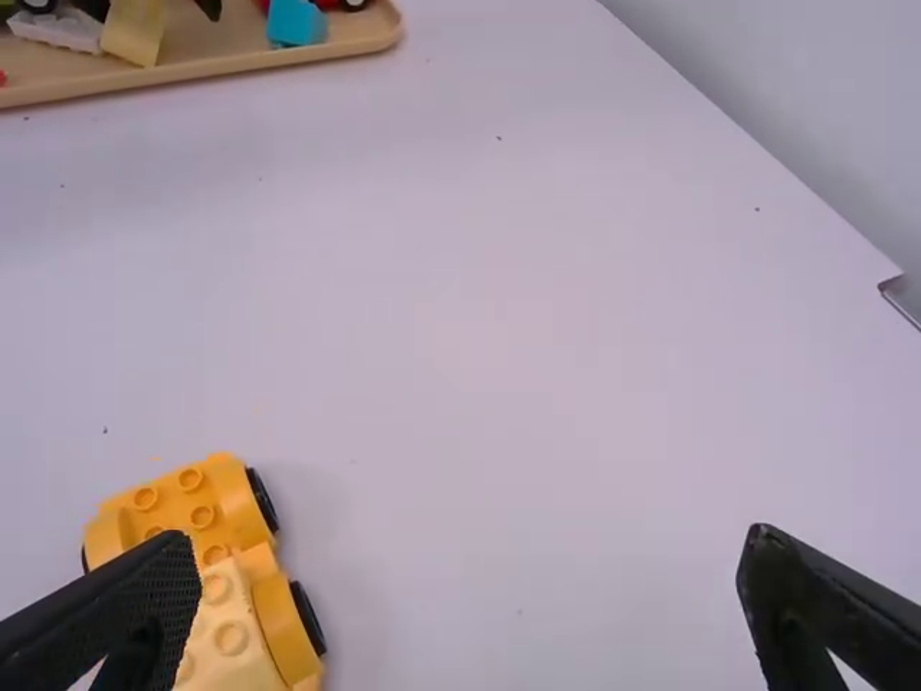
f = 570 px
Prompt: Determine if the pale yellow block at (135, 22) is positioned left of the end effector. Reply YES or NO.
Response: YES.

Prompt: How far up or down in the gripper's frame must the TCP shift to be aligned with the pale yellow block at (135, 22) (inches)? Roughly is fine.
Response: Up: 4 in.

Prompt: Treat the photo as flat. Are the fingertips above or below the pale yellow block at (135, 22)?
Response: Below.

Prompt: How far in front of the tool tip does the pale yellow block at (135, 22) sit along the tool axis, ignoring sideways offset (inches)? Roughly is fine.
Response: 14 in.

